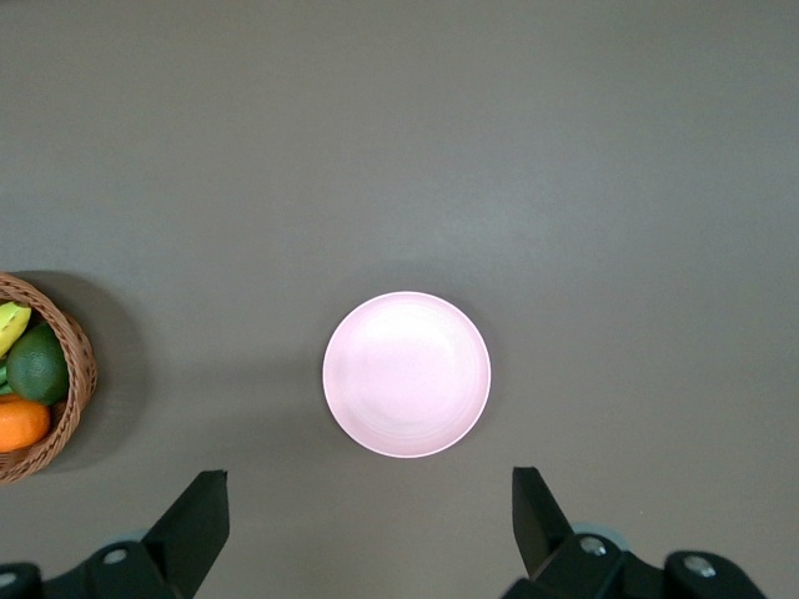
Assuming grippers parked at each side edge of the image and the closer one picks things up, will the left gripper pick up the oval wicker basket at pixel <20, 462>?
yes
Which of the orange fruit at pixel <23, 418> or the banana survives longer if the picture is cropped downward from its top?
the orange fruit
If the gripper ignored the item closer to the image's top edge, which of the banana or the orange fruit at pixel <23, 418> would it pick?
the orange fruit
